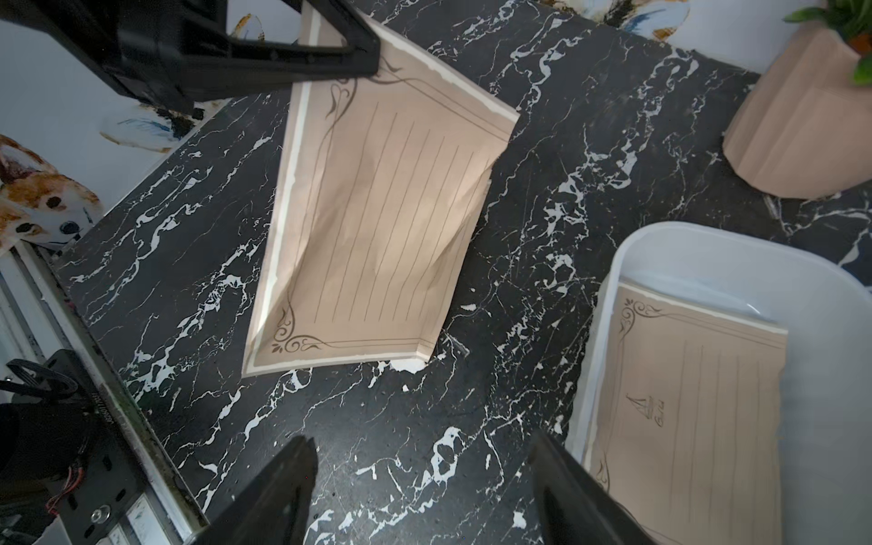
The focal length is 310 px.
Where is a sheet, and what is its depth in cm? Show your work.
Pixel: (377, 227)
Opposite edges: (309, 367), (424, 50)
Size in the image = sqrt((424 - 309)^2 + (367 - 50)^2) = 337 px
Physical size: about 18.9 cm
Distance from the camera = focal length * physical size / size in the image = 310 * 18.9 / 337 = 17.4 cm
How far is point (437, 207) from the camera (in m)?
0.207
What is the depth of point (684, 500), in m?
0.218
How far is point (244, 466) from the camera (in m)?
0.286
